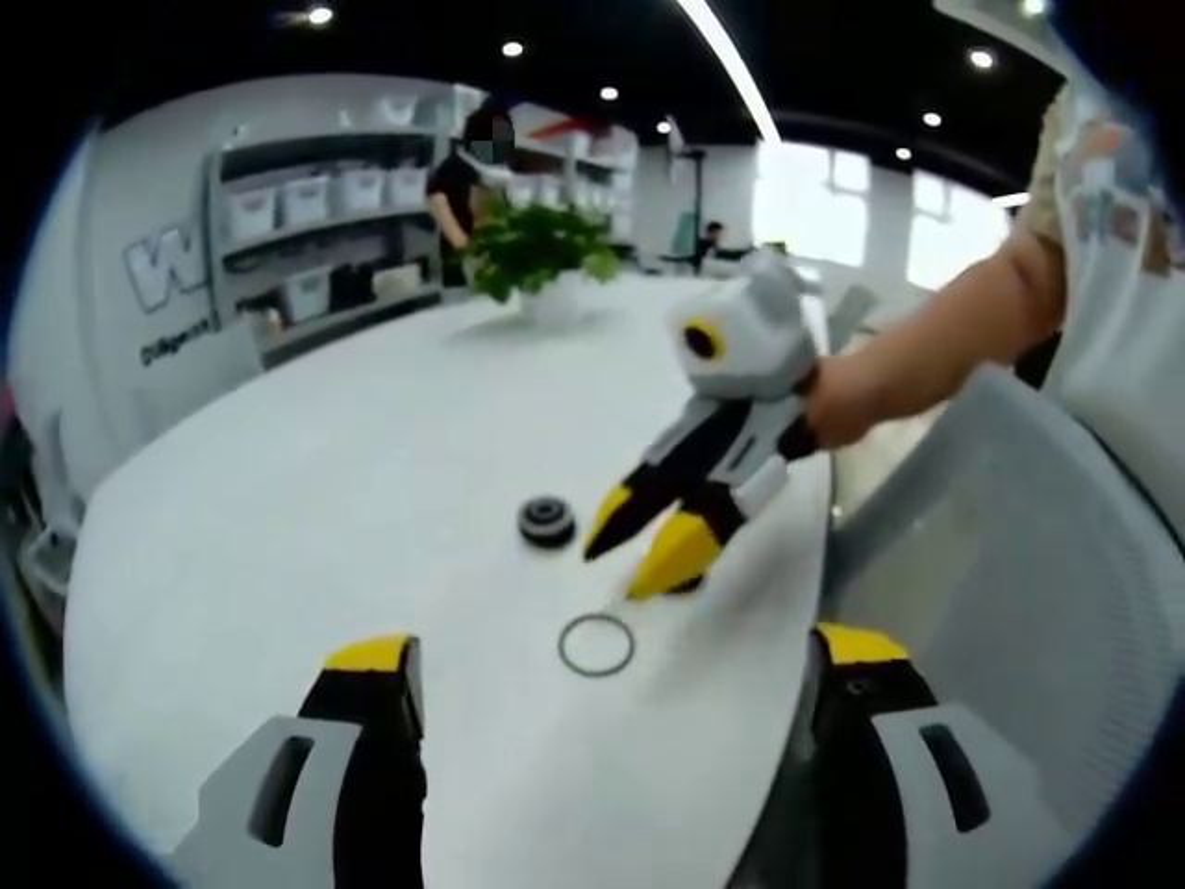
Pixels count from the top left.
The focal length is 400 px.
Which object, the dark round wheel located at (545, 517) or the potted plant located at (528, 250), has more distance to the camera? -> Depth comparison of the dark round wheel located at (545, 517) and the potted plant located at (528, 250): the farther is the potted plant.
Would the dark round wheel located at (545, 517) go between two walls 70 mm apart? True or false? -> true
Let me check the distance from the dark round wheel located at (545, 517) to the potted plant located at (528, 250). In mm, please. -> The dark round wheel located at (545, 517) and the potted plant located at (528, 250) are 632 mm apart.
